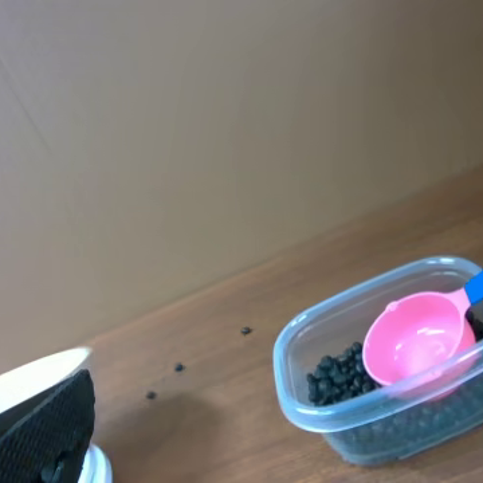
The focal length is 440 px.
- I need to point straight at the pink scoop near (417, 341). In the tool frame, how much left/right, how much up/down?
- right 7.6 cm and down 11.6 cm
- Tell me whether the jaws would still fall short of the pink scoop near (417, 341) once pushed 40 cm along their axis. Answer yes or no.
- no
